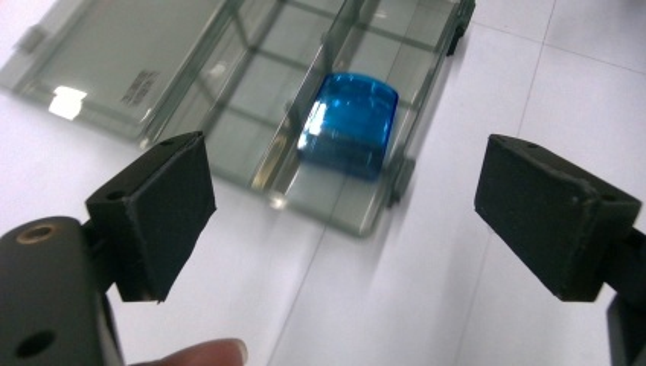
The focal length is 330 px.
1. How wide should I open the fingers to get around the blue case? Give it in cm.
5.0 cm
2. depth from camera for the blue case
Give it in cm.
19.3 cm
